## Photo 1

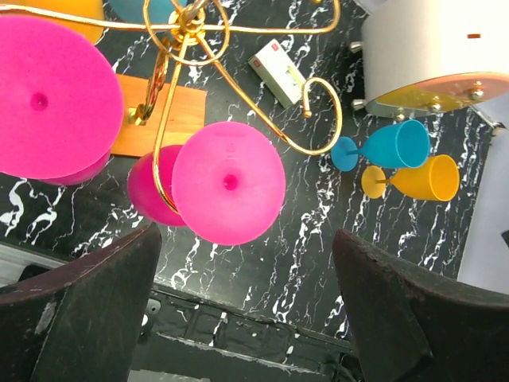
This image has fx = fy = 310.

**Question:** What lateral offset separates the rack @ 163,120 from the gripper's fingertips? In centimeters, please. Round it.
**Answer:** Left: 5 cm

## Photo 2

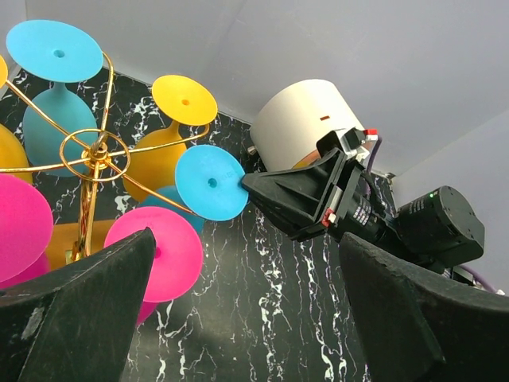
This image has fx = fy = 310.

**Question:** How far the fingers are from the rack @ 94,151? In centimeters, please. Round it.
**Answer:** About 19 cm

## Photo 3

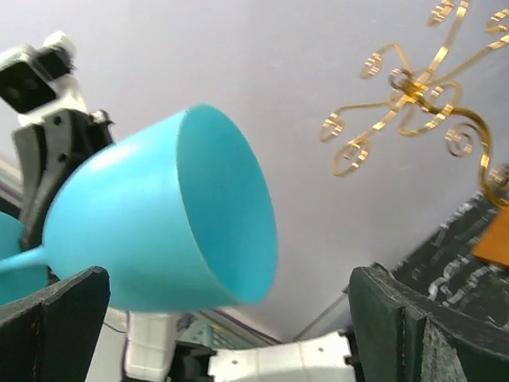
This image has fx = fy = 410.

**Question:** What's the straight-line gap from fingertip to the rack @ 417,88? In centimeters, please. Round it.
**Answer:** About 38 cm

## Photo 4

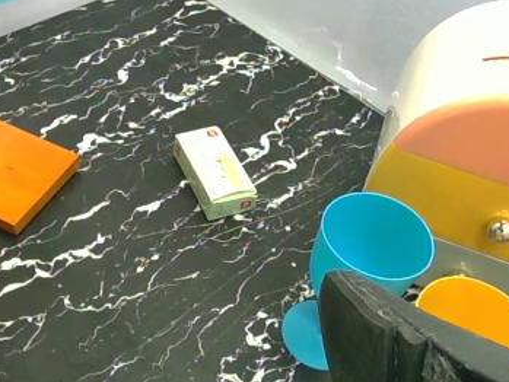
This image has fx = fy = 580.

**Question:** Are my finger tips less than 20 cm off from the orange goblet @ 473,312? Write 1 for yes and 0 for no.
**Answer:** 0

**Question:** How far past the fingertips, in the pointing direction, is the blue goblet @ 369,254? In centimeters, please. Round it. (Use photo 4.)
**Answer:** About 20 cm

